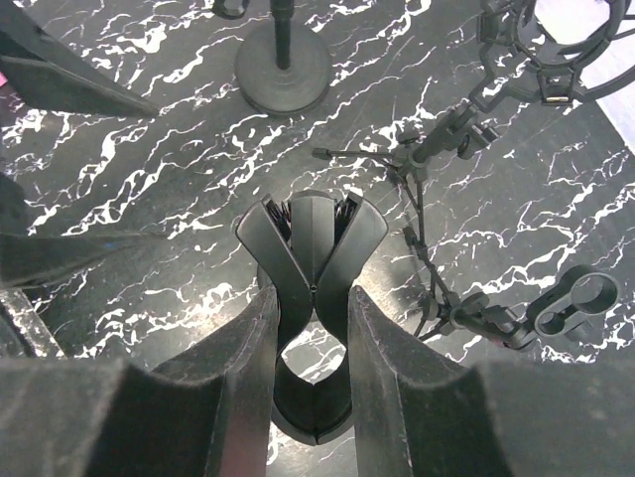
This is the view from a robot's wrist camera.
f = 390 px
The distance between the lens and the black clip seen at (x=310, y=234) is 5 inches.
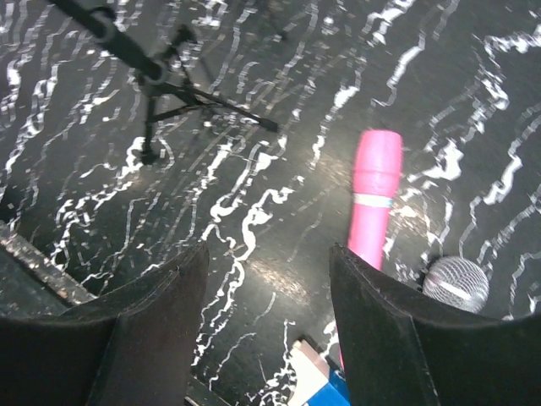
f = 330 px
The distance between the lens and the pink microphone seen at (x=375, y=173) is 12 inches.
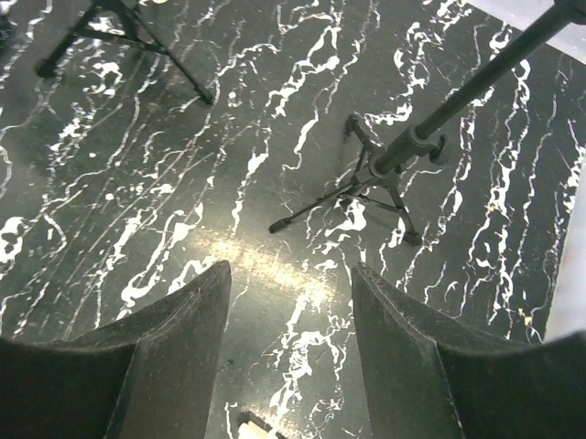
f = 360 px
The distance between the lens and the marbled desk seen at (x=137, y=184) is 15 inches.
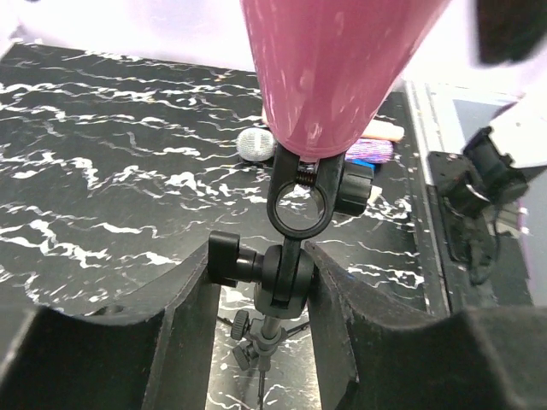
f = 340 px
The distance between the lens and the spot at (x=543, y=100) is 13 inches.
